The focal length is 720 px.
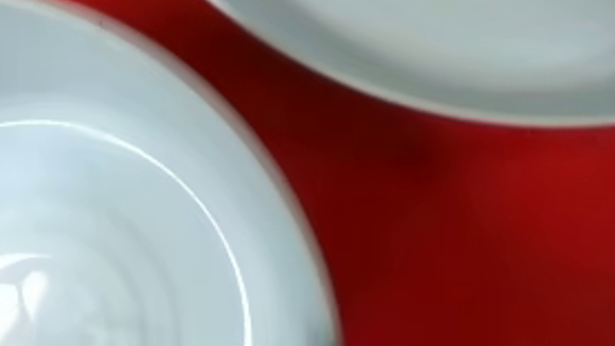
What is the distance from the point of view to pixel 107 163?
0.436 ft

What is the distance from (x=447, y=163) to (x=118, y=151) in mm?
63

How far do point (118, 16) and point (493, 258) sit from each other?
91 mm

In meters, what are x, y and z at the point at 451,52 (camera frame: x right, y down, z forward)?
(0.028, -0.023, 0.137)

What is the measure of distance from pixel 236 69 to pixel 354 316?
0.180ft

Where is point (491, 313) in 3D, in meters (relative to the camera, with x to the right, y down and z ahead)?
(0.036, 0.028, 0.143)

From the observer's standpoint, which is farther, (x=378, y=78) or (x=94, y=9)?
(x=94, y=9)

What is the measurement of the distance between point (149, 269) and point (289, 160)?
0.113 ft

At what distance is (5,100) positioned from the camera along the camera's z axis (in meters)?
0.127

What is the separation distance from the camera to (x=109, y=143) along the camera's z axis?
0.432 ft

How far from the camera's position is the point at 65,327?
14.0 cm

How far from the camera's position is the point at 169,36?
0.485 ft

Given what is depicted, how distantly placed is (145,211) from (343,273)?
41 millimetres

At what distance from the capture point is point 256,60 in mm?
146

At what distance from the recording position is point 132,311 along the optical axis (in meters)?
0.138

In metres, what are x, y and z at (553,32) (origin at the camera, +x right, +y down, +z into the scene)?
(0.047, -0.027, 0.137)

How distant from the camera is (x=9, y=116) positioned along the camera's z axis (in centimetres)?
13.0

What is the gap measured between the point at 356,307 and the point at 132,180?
0.165 ft

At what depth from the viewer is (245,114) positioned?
0.147 m
